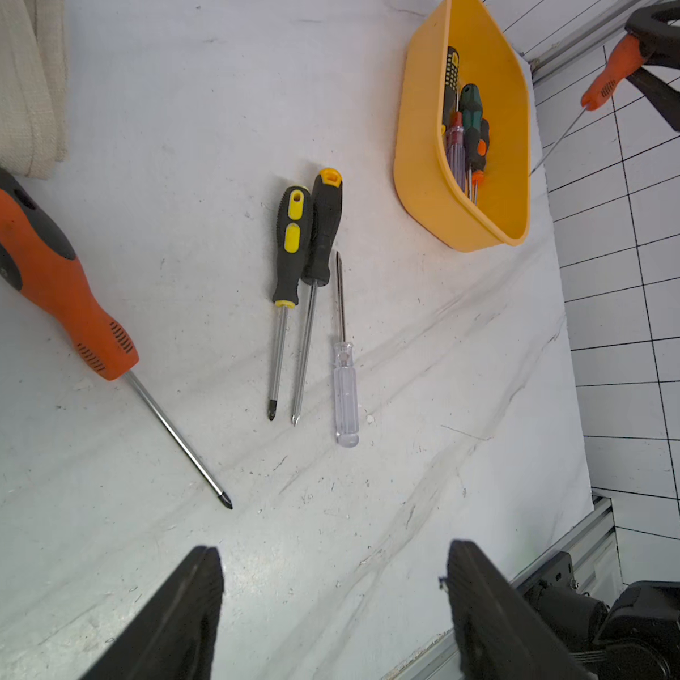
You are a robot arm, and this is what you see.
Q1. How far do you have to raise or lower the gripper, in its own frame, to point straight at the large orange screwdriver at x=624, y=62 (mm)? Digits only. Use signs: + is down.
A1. -133

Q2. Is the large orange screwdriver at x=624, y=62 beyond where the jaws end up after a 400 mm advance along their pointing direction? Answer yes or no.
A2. No.

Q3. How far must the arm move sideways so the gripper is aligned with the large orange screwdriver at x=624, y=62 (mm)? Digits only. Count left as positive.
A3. -223

